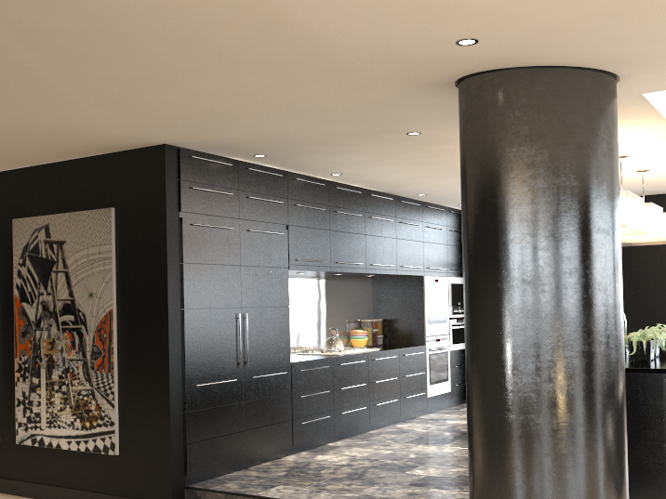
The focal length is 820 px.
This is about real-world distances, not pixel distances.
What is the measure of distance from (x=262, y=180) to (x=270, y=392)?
5.89 ft

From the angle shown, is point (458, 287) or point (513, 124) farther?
point (458, 287)

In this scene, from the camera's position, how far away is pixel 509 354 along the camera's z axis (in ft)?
13.9

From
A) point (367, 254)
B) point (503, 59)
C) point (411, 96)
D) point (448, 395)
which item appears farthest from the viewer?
point (448, 395)

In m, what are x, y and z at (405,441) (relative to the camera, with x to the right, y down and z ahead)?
(0.68, 1.82, 7.73)

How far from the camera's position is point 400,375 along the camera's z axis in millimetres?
9027

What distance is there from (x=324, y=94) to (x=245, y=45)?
996mm

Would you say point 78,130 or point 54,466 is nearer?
point 78,130

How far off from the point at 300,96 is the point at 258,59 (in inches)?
29.9

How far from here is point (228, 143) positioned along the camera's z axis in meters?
6.04

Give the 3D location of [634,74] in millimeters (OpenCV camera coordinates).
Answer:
(1617, -935, 4554)

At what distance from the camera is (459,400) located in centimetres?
1049

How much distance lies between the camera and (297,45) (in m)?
3.83

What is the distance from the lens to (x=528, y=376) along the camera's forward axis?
4.22 metres

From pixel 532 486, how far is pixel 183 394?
2.76 meters

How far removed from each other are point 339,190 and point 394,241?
1273mm

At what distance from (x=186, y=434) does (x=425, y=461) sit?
2.06 m

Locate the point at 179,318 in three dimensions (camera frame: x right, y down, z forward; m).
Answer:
(-1.13, 0.51, 5.97)

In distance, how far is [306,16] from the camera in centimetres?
345

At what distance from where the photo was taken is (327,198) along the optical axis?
25.9 feet

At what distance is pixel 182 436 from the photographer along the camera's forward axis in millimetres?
5920

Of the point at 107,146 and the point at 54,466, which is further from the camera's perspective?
the point at 54,466

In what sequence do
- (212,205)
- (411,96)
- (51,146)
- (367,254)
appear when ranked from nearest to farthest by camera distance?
1. (411,96)
2. (51,146)
3. (212,205)
4. (367,254)
